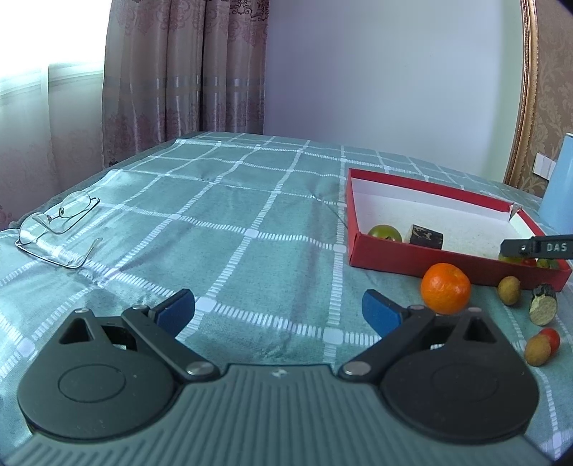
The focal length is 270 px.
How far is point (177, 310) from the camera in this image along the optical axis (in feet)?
0.37

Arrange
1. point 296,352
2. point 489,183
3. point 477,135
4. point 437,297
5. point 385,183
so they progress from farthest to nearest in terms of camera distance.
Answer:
point 477,135 > point 489,183 > point 385,183 > point 437,297 > point 296,352

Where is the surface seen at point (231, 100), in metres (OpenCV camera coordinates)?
(-0.219, -0.589, 1.127)

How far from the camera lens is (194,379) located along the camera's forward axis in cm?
5.7

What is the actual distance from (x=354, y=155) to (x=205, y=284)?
490 millimetres

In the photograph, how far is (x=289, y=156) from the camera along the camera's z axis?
498mm

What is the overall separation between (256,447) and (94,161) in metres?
0.93

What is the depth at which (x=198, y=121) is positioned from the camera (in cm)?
94.1

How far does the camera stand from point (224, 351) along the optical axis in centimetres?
14.4

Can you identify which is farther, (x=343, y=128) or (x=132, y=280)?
(x=343, y=128)

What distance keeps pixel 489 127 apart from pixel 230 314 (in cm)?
122.6

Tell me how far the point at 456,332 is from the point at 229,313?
140mm

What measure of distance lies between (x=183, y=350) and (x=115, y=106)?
0.81m

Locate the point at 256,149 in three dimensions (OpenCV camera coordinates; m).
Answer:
(-0.046, -0.162, 0.534)

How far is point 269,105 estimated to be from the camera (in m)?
1.26

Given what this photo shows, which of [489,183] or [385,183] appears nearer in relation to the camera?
[385,183]

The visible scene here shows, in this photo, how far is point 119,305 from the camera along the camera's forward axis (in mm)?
161

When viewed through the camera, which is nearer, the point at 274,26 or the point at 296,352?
the point at 296,352

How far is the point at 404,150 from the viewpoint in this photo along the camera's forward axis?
3.466ft

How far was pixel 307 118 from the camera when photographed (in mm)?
1203

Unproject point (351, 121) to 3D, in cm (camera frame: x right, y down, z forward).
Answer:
(32.9, -48.2, 111.4)

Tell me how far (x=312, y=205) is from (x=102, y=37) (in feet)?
2.44

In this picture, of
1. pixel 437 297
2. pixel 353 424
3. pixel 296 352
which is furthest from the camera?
pixel 437 297
